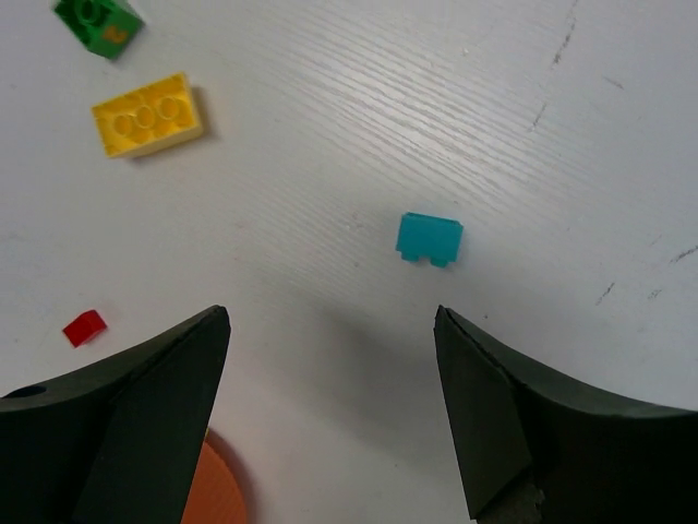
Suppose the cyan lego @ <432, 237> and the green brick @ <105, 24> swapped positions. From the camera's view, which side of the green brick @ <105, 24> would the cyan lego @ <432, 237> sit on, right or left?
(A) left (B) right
(A)
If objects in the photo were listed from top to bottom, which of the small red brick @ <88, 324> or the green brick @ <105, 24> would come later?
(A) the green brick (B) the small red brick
(B)
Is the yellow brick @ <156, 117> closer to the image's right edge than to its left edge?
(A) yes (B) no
(B)
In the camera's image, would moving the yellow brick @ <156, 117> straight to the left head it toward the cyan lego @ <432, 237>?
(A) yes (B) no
(B)
